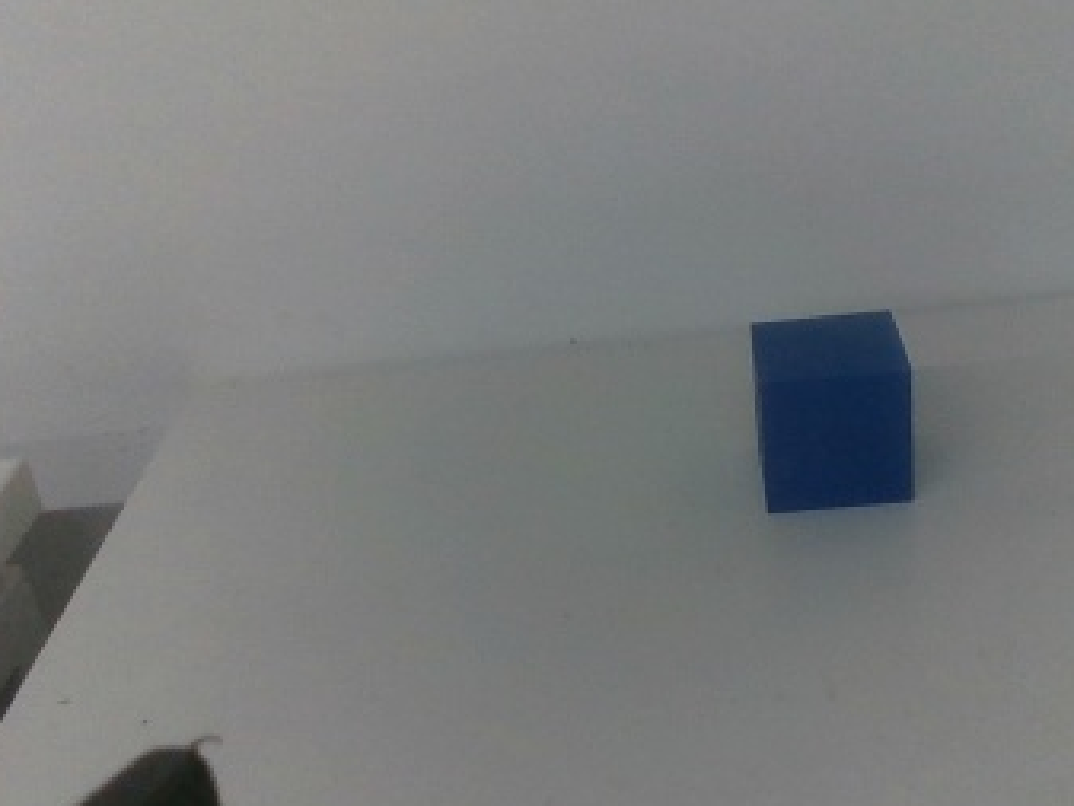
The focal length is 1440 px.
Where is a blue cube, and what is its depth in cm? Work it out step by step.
Location: (833, 358)
Edge pixels: (826, 316), (843, 503)
Size in the image = sqrt((843 - 826)^2 + (503 - 316)^2) = 188 px
True size: about 6.7 cm
Distance from the camera = focal length * true size / size in the image = 1440 * 6.7 / 188 = 51.3 cm
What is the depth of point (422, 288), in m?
0.646
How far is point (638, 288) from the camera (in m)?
0.646
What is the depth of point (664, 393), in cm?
61.0
